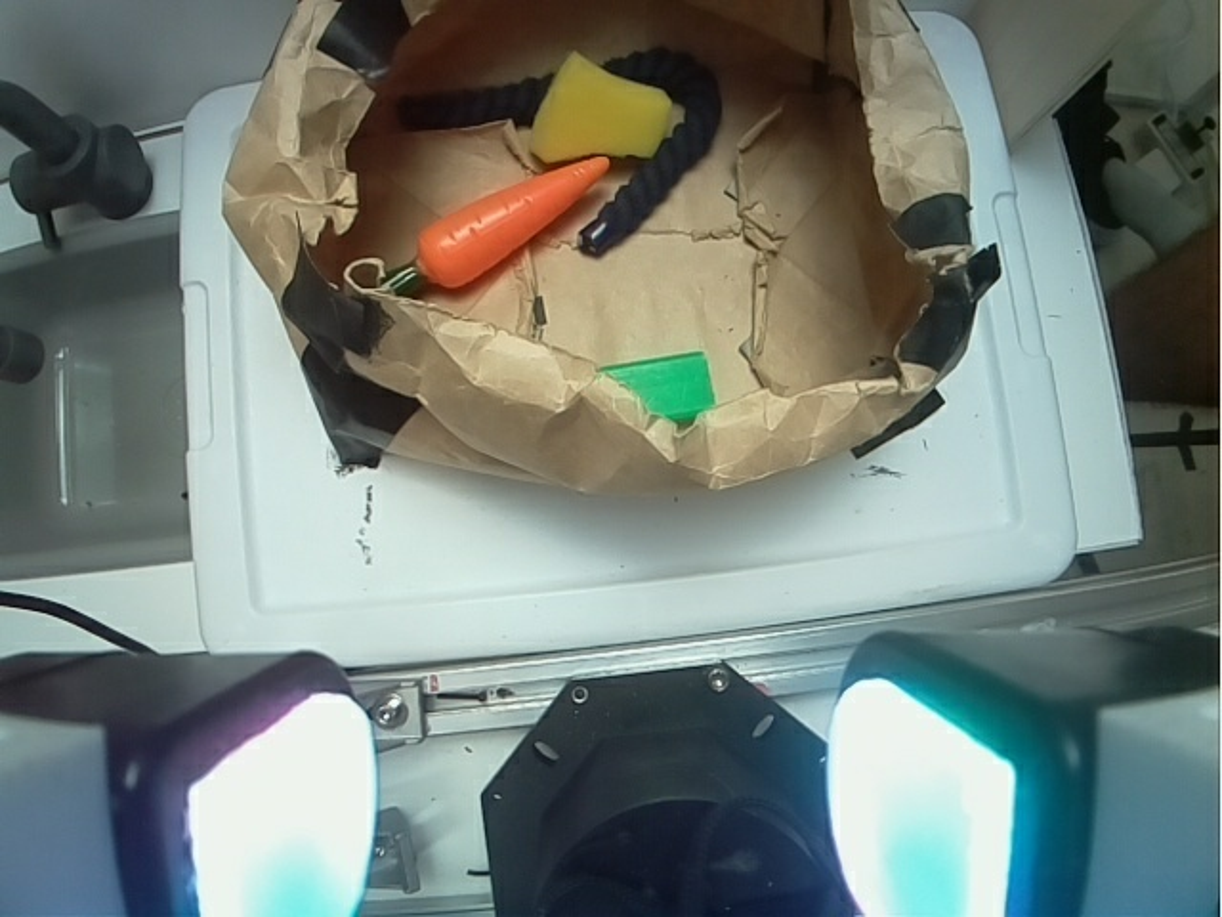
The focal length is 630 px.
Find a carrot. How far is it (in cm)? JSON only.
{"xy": [506, 222], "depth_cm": 27.8}
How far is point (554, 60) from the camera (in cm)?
29.0
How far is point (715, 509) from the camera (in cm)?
29.1
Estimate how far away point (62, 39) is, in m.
0.26
